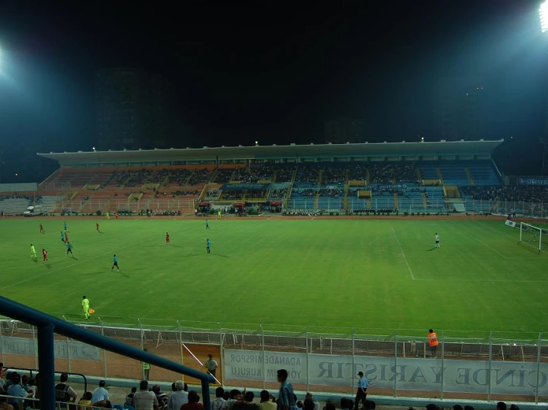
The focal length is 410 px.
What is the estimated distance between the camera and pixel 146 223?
189ft

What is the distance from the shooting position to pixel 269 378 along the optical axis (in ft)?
38.9

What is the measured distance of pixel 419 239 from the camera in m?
38.2

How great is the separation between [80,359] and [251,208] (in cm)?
5671

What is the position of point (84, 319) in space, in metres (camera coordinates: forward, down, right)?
(17.91, 4.98, -8.18)

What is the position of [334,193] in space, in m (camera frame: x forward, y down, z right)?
(72.39, -2.06, 10.60)

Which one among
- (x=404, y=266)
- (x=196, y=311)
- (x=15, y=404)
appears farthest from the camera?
(x=404, y=266)

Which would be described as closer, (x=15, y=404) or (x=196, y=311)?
(x=15, y=404)

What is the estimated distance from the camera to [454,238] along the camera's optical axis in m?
38.2

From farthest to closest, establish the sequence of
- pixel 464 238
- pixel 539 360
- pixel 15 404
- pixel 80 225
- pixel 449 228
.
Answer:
pixel 80 225 → pixel 449 228 → pixel 464 238 → pixel 539 360 → pixel 15 404

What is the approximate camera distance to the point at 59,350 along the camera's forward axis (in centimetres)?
1244

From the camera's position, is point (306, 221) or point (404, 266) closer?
point (404, 266)

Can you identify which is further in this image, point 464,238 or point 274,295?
point 464,238

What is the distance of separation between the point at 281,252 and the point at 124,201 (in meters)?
52.2

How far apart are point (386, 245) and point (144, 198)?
5347 cm

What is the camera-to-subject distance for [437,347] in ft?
43.1

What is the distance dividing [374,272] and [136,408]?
2081 cm

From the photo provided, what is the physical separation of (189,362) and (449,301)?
13200mm

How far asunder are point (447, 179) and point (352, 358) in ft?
223

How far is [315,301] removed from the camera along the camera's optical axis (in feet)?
66.2

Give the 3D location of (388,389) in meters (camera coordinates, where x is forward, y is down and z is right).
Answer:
(11.50, 5.12, 3.17)

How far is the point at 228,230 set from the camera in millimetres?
47839

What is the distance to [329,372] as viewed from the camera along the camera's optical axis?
1157cm
